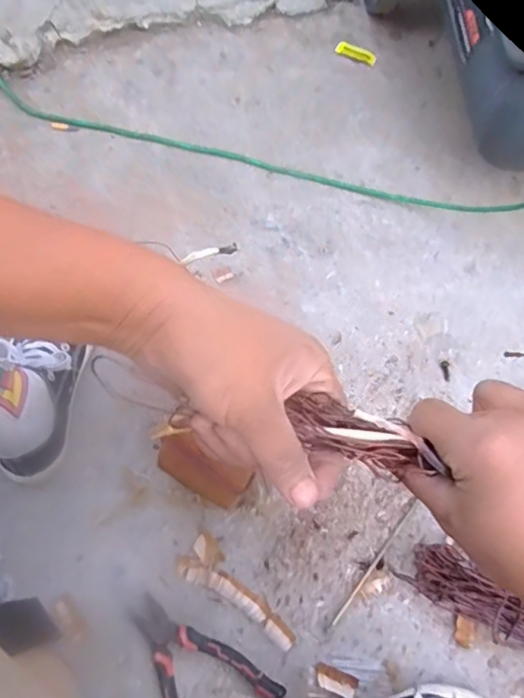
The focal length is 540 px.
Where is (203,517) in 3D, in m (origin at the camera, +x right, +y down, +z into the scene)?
(-0.071, 0.206, 0.655)

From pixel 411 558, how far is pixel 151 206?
23.06 inches

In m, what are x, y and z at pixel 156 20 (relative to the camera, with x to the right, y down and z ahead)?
(-0.164, -0.515, 0.840)

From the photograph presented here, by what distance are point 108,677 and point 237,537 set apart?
0.20 m

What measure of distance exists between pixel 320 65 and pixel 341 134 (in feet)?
0.43

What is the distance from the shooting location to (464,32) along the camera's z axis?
0.71 metres

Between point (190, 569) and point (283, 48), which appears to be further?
point (283, 48)

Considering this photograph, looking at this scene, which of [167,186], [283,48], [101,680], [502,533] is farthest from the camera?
[283,48]

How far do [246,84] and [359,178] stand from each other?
0.24 m

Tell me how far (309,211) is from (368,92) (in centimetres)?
24.8

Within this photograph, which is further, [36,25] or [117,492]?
[36,25]

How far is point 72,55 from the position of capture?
2.741 ft

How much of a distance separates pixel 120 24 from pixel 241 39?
0.19m

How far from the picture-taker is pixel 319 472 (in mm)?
269

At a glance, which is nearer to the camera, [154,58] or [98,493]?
[98,493]

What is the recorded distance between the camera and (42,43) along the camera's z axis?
825mm

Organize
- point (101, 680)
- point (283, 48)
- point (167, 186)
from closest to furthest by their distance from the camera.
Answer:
point (101, 680) → point (167, 186) → point (283, 48)

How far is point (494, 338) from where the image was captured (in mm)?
753

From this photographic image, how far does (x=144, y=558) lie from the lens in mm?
632

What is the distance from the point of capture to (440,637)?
63.9 cm

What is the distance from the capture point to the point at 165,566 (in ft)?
2.07

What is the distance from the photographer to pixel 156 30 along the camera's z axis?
2.780 feet

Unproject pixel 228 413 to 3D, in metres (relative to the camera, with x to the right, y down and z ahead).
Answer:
(-0.014, 0.028, 0.235)
